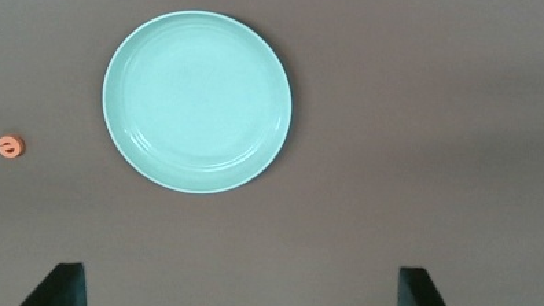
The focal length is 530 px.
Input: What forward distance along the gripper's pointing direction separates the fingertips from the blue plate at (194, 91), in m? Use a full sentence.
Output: The approach depth from the fingertips to the blue plate at (194, 91) is about 0.42 meters.
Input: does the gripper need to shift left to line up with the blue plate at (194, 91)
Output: yes
